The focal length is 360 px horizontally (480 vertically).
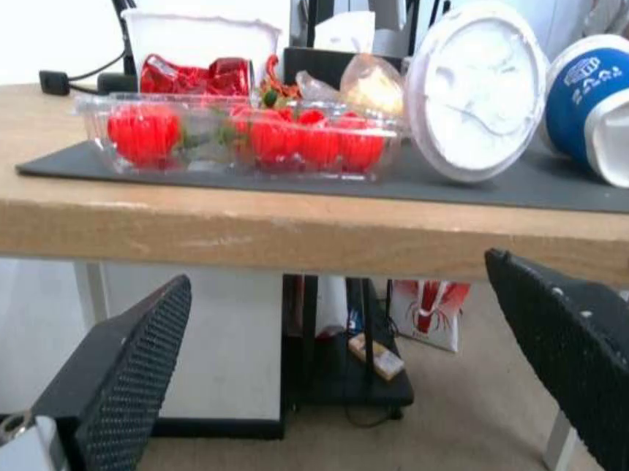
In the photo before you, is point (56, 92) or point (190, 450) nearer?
point (56, 92)

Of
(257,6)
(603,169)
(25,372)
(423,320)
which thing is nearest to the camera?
(603,169)

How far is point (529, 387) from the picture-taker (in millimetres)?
1285

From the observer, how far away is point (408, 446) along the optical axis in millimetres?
1030

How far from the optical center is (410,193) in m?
0.211

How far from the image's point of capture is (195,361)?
0.927m

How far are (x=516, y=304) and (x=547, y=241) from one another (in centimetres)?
9.5

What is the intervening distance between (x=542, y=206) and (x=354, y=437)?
94.8 cm

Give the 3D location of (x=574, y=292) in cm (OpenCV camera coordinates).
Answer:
(6.3, 1.0, 8.6)

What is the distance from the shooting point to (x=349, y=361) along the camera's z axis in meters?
1.185

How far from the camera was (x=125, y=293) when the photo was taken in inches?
33.96

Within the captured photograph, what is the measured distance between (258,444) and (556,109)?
3.050ft

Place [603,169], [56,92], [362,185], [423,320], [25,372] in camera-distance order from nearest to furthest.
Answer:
[362,185] < [603,169] < [56,92] < [25,372] < [423,320]

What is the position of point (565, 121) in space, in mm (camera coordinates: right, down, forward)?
(217, -74, 311)

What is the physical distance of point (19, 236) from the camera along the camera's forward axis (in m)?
0.163

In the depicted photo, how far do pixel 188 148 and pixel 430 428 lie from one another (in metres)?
1.108

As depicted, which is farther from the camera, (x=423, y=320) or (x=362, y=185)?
(x=423, y=320)

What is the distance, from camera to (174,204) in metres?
0.171

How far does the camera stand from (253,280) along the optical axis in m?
0.885

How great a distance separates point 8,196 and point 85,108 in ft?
0.151

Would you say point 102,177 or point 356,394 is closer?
point 102,177

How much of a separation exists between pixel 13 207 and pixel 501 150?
0.861 ft

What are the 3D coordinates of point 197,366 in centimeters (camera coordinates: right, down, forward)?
(-30.9, 26.2, 93.1)
